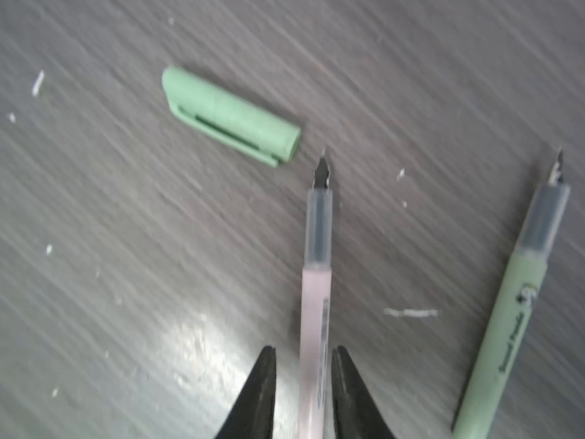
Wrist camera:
(1) In the end effector's frame, what displacement reaches the pink pen? Use m. Answer in a sentence.
Solution: The three-part move needed to put the fingertips on the pink pen is 0.006 m right, 0.028 m up and 0.024 m forward.
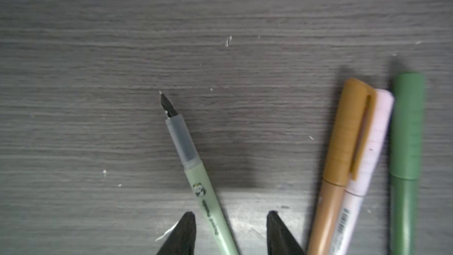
(2) In the end effector's frame, what displacement reaches the orange-brown pen seen at (358, 94)? Use m. Answer in a sentence.
Solution: The three-part move needed to put the fingertips on the orange-brown pen seen at (358, 94) is 0.073 m right, 0.059 m up and 0.029 m forward.
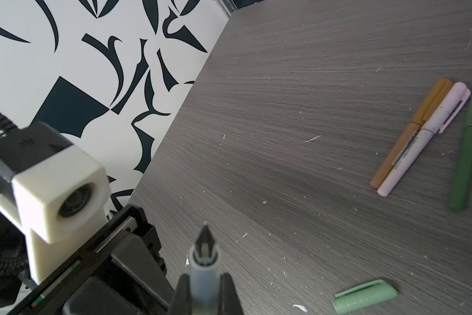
(3) In the end effector's frame, what displacement reaches the orange-brown pen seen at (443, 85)? Use m. Answer in a sentence.
Solution: The three-part move needed to put the fingertips on the orange-brown pen is 0.269 m right, 0.046 m up and 0.188 m forward.
